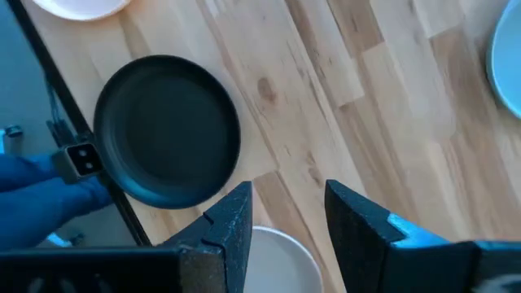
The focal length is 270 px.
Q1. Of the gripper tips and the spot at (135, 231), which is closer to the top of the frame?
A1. the gripper tips

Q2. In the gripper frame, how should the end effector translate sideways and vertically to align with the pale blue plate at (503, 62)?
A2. right: 26.0 centimeters, up: 4.1 centimeters

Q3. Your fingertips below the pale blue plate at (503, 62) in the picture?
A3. yes

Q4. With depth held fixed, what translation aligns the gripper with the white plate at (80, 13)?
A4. left: 25.0 centimeters, up: 9.8 centimeters

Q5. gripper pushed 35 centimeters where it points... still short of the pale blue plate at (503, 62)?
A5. no

